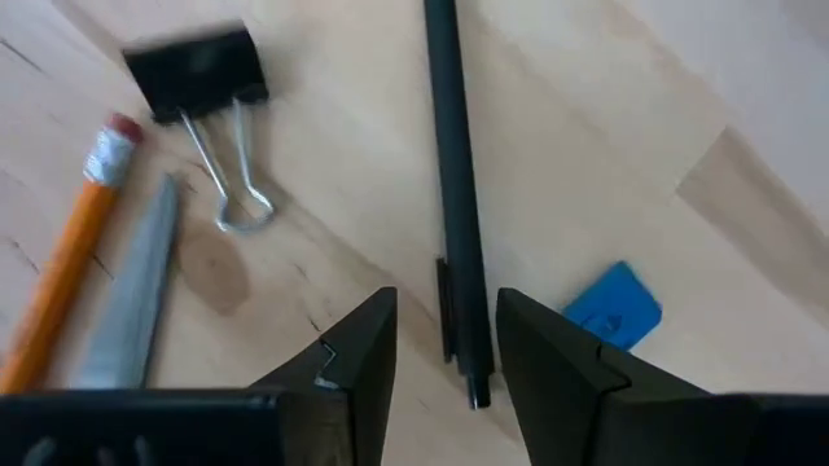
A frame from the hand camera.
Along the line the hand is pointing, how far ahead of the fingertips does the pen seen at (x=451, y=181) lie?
2.3 cm
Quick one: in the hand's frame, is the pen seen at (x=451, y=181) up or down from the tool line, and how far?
2.9 cm up
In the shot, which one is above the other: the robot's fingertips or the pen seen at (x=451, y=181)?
the pen seen at (x=451, y=181)
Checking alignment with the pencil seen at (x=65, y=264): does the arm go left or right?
left
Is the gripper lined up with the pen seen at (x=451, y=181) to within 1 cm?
nope
